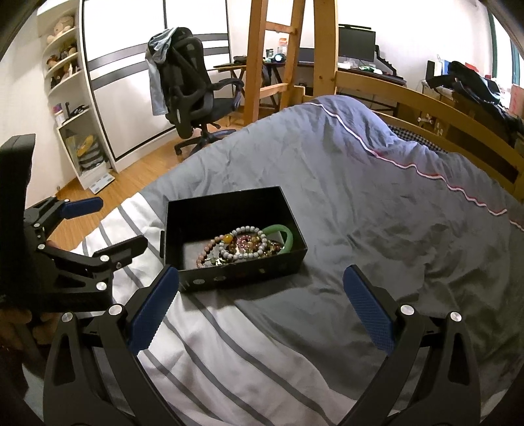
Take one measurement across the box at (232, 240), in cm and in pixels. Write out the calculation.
Physical size ≈ 13.4 cm
Edges: (225, 193), (239, 285)
Apparent size = √((239 − 225)² + (285 − 193)²) = 93 px
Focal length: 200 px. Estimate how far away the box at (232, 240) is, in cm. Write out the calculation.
Depth = focal length × physical size ÷ apparent size = 200 × 13.4 ÷ 93 = 28.8 cm
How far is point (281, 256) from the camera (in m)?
0.236
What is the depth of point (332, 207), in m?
0.352
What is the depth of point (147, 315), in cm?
7.1
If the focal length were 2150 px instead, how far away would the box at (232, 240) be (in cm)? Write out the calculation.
Depth = focal length × physical size ÷ apparent size = 2150 × 13.4 ÷ 93 = 309.8 cm
